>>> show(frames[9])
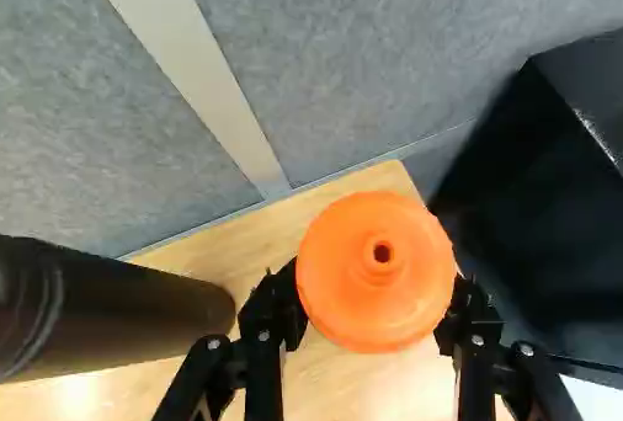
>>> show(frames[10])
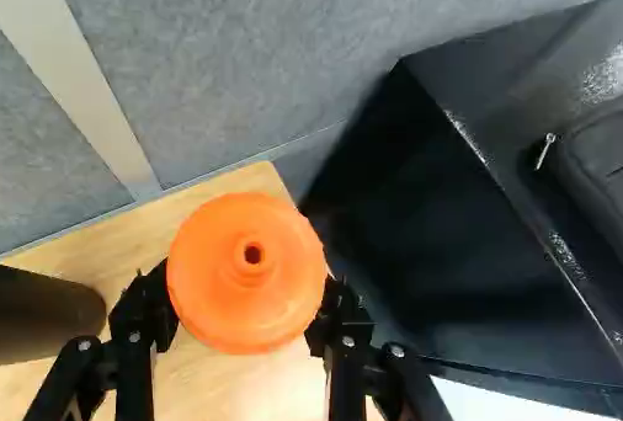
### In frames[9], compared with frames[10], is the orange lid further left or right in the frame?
right

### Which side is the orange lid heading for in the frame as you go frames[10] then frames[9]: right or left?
right

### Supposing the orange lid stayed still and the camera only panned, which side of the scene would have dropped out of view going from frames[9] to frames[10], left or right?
left

